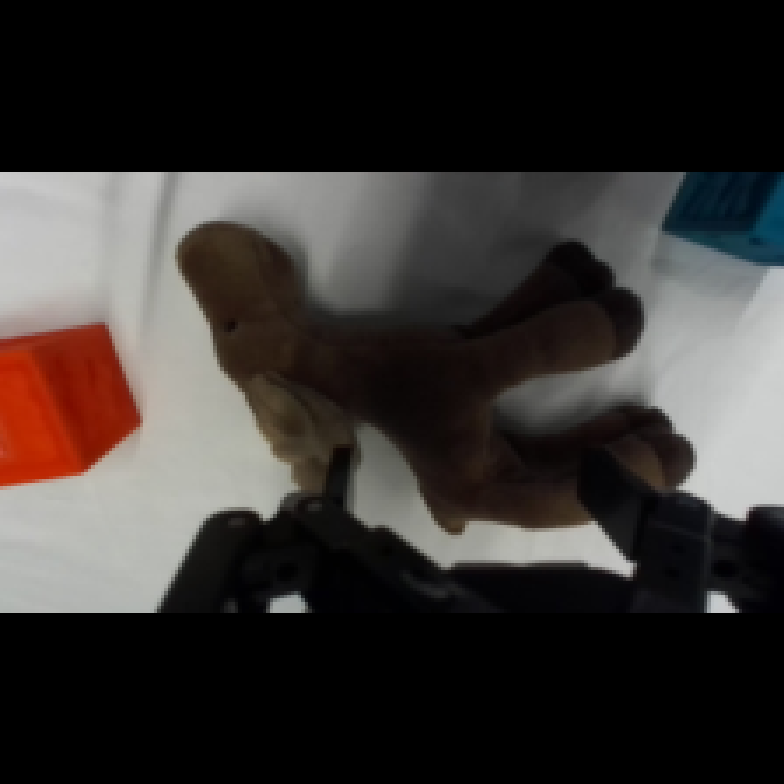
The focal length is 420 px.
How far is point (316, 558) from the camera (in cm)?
9.5
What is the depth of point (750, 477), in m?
0.258
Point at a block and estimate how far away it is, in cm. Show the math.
Location: (68, 400)
Edge pixels: (51, 333), (74, 475)
Span in the image = √((74 - 51)² + (475 - 333)²) = 144 px
Actual span ≈ 6.2 cm
Depth = focal length · actual span / span in the image = 420 · 6.2 / 144 = 18.1 cm
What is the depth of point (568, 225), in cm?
20.5
